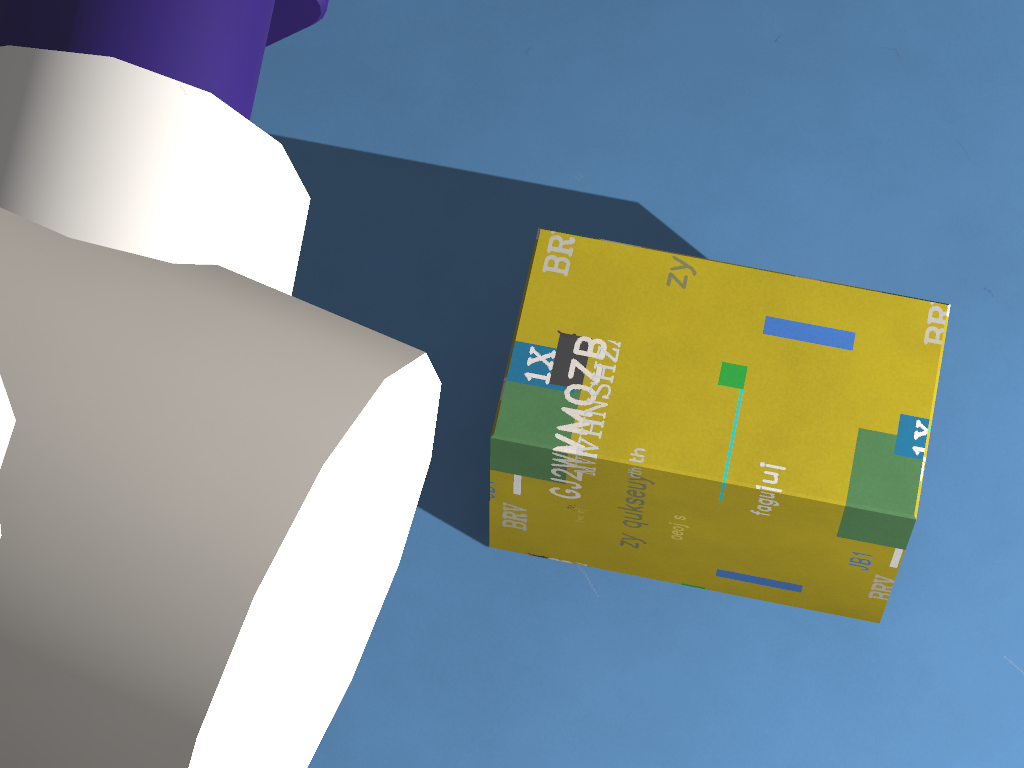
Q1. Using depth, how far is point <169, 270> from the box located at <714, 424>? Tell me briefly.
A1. 13.0 in

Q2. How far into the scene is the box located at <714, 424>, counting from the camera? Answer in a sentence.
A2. The box located at <714, 424> sits about 32.0 in away.

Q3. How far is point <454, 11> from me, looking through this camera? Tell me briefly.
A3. Roughly 37.9 in.

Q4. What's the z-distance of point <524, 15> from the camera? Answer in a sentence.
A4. That's 37.9 in.

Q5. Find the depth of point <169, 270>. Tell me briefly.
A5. 19.8 in, roughly.

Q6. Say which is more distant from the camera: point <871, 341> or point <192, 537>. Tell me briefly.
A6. Looks like point <871, 341>.

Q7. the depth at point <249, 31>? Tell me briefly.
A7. Somewhere near 22.0 in.

